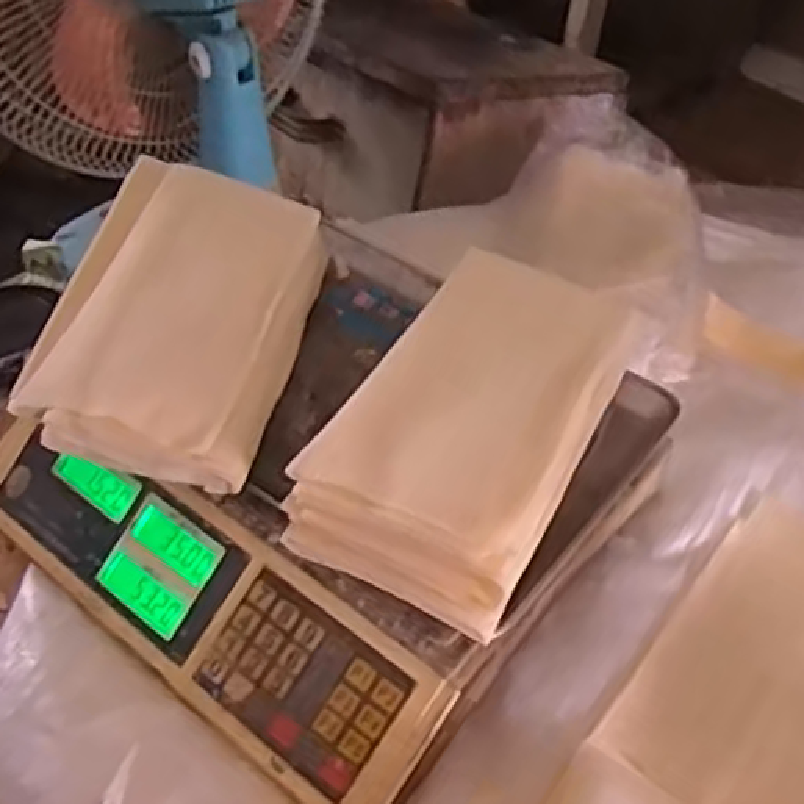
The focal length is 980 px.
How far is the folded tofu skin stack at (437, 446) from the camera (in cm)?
54.5
